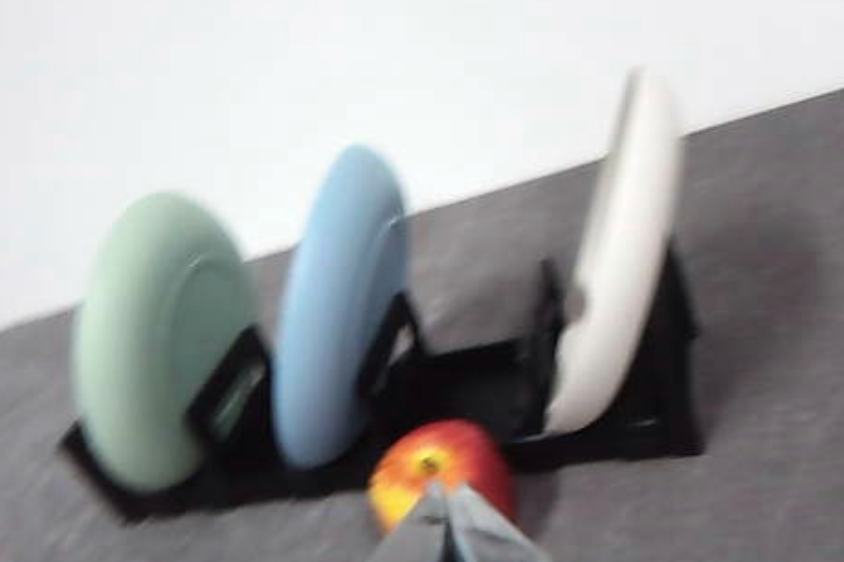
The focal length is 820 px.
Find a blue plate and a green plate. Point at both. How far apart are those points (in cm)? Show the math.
Blue plate: at (340, 327), depth ≈ 41.8 cm
Green plate: at (162, 337), depth ≈ 47.7 cm
Offset across the image ≈ 11.0 cm
Depth offset = 47.7 − 41.8 = 5.9 cm
Distance = √(offset across the image² + depth offset²) = √(11.0² + 5.9²) = 12.5 cm
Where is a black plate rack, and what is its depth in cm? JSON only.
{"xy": [655, 412], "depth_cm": 43.5}
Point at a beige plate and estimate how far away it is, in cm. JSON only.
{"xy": [619, 272], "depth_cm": 34.9}
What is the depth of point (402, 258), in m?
0.535
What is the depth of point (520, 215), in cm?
75.2
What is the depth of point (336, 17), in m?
0.760
